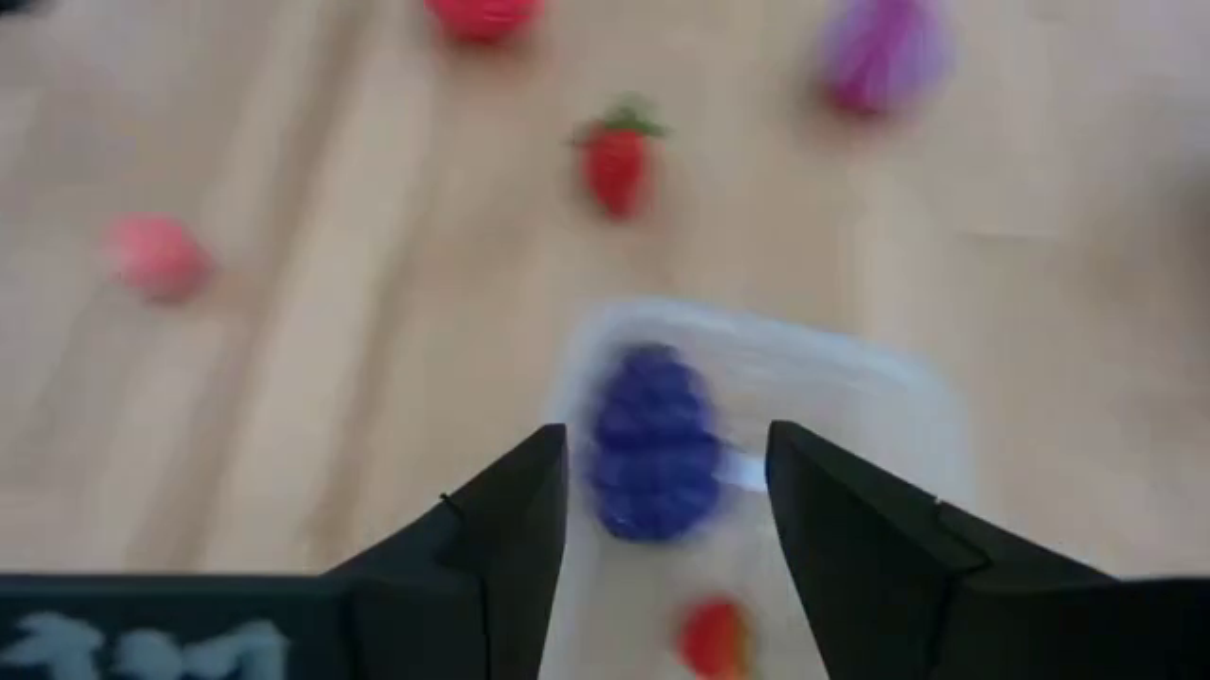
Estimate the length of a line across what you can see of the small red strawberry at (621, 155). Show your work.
Physical span: about 2.9 cm
Edge pixels: (579, 141), (647, 165)
Span in the image = sqrt((647 - 579)^2 + (165 - 141)^2) = 72 px
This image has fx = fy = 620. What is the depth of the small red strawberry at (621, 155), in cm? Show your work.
Depth = focal length * physical span / span in the image = 620 * 2.9 / 72 = 25.0 cm
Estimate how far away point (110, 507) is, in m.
0.22
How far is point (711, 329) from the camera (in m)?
0.24
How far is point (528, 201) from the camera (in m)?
0.27
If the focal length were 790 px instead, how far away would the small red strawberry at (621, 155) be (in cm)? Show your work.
Depth = focal length * physical span / span in the image = 790 * 2.9 / 72 = 31.8 cm
